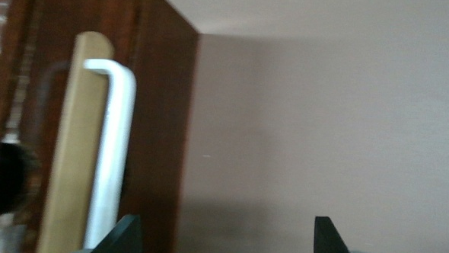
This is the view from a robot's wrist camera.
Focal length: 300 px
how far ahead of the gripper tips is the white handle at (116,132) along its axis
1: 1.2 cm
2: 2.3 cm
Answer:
2
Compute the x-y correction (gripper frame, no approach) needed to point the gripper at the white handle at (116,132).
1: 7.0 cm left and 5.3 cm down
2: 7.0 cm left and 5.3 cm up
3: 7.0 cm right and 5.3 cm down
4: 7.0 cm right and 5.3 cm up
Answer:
2
